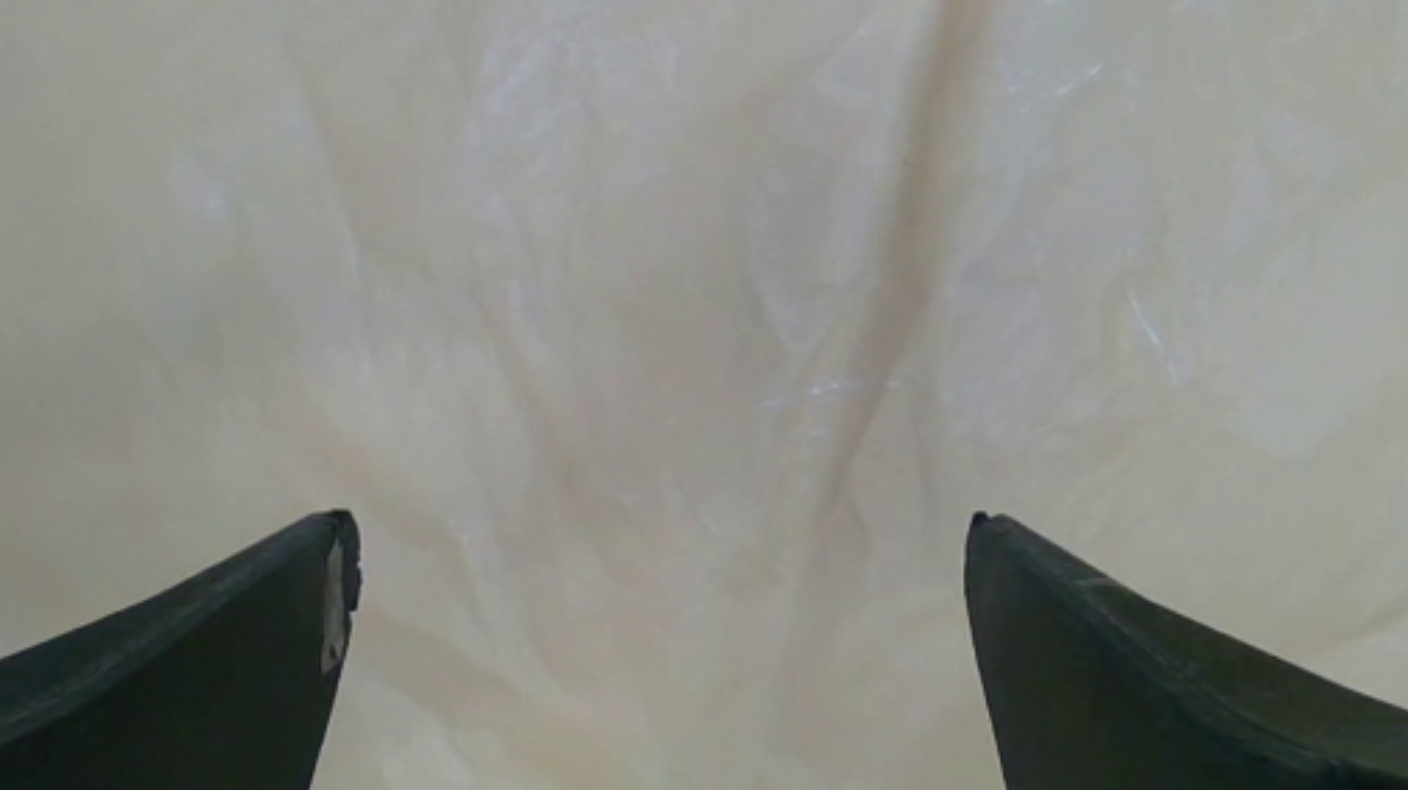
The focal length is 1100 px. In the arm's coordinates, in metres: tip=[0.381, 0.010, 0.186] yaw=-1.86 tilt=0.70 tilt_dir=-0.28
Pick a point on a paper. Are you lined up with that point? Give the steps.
Paper: pixel (674, 163)
Going straight down, the gripper lands at: (687, 368)
Error right in the picture ≈ -0.003 m
Error up in the picture ≈ 0.056 m
Picture right, in the arm's axes = (cos(yaw), sin(yaw)) = (cos(-1.86), sin(-1.86)) = (-0.285, -0.958)
Picture up, in the arm's axes = (-sin(yaw), cos(yaw)) = (0.958, -0.285)
Move = error right × picture right + error up × picture up = -0.003 × (-0.285, -0.958) + 0.056 × (0.958, -0.285) = (0.055, -0.013) m
Target = tip + move = (0.381, 0.010) + (0.055, -0.013) = (0.436, -0.003) m
Length of the move = √(0.055² + (-0.013)²) = 0.057 m
Lined up (within 0.02 m)? 0.057 ≥ 0.02, so no
